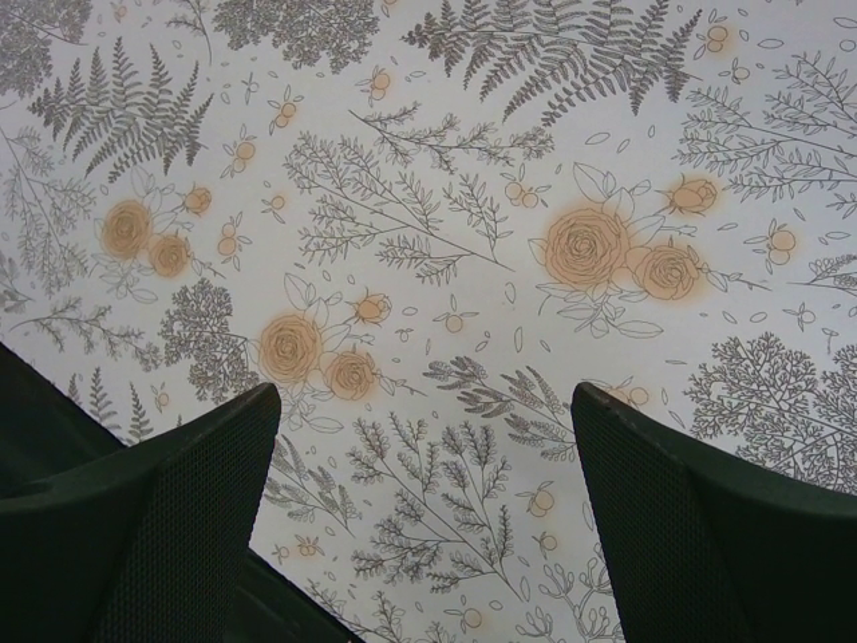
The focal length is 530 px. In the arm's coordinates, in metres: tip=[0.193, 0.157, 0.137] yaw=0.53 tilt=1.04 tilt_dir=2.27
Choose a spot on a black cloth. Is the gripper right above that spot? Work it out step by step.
Black cloth: at (48, 436)
Where the gripper would land: (493, 398)
Gap right in the image ≈ -0.290 m
Gap up in the image ≈ -0.026 m
Image right, in the arm's axes = (cos(yaw), sin(yaw)) = (cos(0.53), sin(0.53)) = (0.863, 0.506)
Image up, in the arm's axes = (-sin(yaw), cos(yaw)) = (-0.506, 0.863)
Move = gap right × image right + gap up × image up = -0.290 × (0.863, 0.506) + (-0.026) × (-0.506, 0.863) = (-0.237, -0.169) m
Target = tip + move = (0.193, 0.157) + (-0.237, -0.169) = (-0.044, -0.012) m
Distance to move = √((-0.237)² + (-0.169)²) = 0.291 m
Lined up (within 0.02 m)? 0.291 ≥ 0.02, so no
